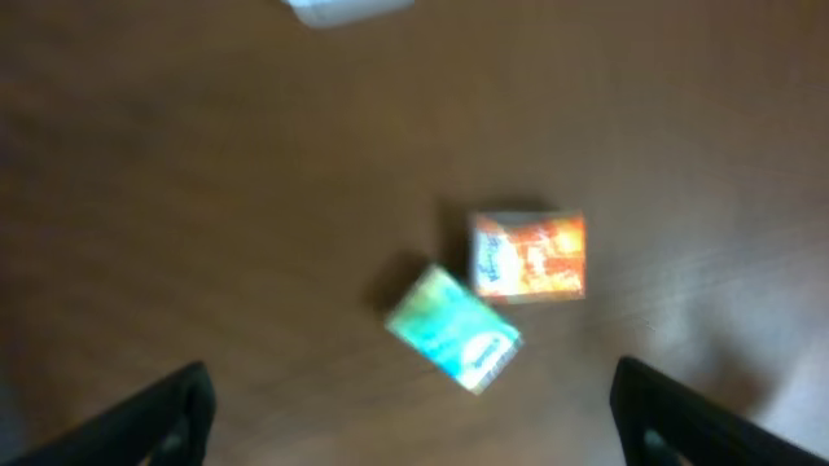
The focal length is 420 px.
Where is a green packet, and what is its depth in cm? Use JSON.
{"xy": [442, 319], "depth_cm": 27.5}
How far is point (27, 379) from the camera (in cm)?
29.8
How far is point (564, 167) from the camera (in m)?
0.301
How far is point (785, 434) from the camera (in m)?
0.320
